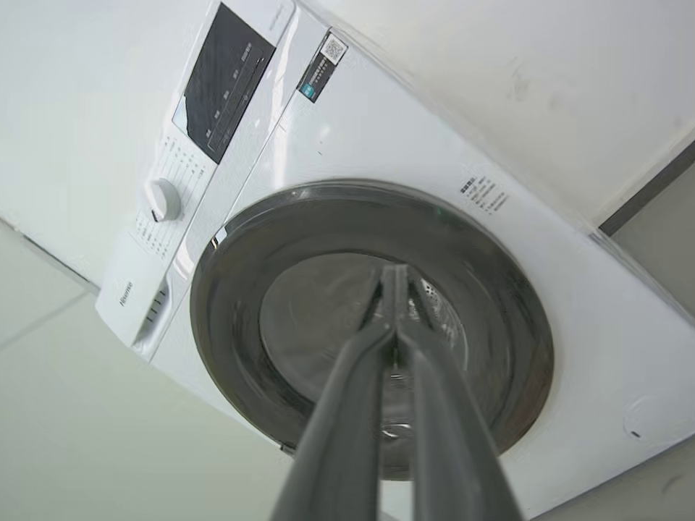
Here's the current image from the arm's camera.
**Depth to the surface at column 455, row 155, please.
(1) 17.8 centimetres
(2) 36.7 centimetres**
(2)

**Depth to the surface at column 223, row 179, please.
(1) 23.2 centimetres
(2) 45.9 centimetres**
(2)

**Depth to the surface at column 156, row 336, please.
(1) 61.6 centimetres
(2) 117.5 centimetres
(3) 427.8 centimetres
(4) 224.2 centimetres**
(1)

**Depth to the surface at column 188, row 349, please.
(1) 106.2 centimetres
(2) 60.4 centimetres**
(2)

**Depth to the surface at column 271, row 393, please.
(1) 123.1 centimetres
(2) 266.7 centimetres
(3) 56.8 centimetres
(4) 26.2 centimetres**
(3)

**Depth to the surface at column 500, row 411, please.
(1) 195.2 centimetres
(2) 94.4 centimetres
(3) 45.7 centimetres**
(3)

